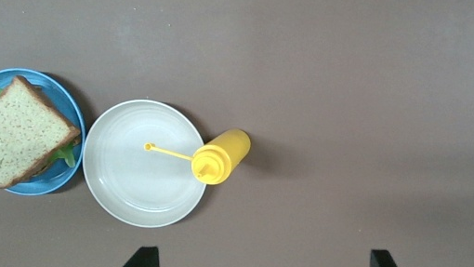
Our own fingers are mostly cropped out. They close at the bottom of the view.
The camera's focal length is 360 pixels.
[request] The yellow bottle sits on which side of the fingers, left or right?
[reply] left
